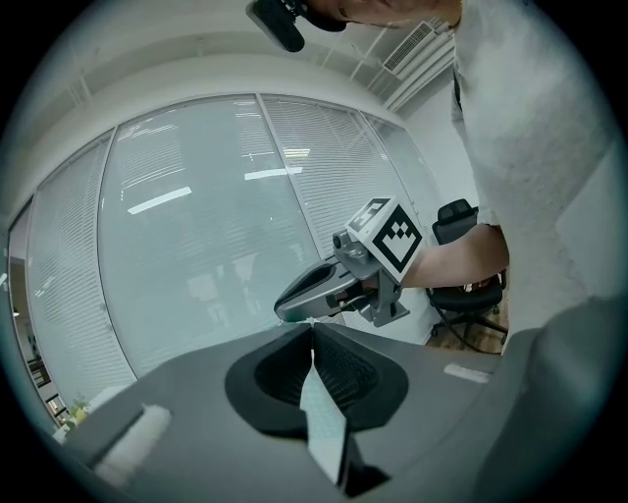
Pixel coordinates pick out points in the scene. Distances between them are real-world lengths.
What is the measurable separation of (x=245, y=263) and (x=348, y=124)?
57.08 inches

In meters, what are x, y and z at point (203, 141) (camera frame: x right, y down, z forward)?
(-0.606, -0.596, 0.592)

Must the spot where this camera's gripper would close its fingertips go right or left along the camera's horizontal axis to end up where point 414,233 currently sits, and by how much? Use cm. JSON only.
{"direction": "right", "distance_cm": 10.5}

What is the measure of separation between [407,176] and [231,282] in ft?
5.785

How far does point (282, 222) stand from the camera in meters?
0.695

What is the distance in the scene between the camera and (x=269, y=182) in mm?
705

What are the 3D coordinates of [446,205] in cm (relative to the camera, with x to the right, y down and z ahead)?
(126.7, -42.1, 109.6)

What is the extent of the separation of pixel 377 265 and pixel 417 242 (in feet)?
0.194

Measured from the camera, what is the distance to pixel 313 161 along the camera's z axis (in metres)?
0.842

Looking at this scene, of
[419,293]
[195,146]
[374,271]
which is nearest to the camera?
[374,271]

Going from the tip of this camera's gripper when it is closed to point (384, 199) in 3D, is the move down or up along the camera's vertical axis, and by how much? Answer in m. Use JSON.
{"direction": "up", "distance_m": 0.113}

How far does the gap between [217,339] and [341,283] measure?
0.646 m

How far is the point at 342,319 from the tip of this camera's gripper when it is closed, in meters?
0.697

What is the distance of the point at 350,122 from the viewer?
1.123 meters

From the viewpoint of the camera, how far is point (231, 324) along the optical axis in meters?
0.534

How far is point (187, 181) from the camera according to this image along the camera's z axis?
1.784ft

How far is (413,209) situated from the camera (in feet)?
3.928

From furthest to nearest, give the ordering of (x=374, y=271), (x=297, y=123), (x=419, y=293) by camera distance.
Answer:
(x=419, y=293) → (x=297, y=123) → (x=374, y=271)

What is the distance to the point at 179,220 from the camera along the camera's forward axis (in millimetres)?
512

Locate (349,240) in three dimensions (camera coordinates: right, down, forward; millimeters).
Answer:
(48, -13, 192)

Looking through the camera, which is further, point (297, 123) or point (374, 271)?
point (297, 123)

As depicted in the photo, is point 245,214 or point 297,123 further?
point 297,123

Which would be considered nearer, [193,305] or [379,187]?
[193,305]

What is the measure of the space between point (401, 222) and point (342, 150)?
110.2 cm

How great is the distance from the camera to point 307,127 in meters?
0.892

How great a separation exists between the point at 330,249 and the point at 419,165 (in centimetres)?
186.2

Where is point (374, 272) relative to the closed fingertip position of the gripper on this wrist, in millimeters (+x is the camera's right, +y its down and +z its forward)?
(53, -31, 32)
